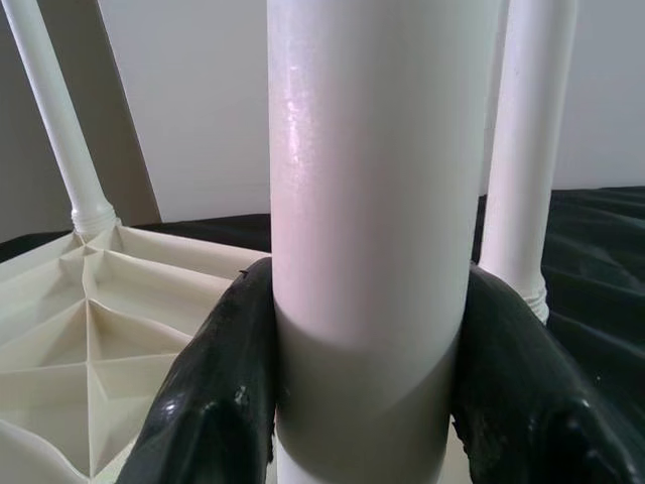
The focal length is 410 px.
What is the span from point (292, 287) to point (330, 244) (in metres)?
0.011

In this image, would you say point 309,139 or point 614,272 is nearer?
point 309,139

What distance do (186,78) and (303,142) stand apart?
529 millimetres

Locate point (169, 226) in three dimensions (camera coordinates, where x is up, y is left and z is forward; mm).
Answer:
(18, 221, 590)

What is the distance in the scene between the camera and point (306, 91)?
0.062 m

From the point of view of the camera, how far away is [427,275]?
6.3 centimetres

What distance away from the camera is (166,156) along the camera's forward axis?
0.569 meters

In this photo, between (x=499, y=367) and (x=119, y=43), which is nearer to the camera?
(x=499, y=367)

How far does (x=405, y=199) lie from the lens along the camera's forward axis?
60 mm

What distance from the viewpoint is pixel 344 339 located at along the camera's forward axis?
6.5cm

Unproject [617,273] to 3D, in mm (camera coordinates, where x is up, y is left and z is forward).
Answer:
(-35, -297, 405)

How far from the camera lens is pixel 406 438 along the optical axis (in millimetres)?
70

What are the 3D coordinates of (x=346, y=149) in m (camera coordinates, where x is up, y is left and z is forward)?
(0.013, -0.004, 0.060)

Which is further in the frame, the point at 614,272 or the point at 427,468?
the point at 614,272

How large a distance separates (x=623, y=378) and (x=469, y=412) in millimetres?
298

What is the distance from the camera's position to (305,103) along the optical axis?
2.44 inches

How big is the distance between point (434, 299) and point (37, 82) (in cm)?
47.9

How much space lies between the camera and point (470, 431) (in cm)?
6.6

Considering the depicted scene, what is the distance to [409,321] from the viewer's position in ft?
0.208

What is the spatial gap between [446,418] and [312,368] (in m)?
0.029
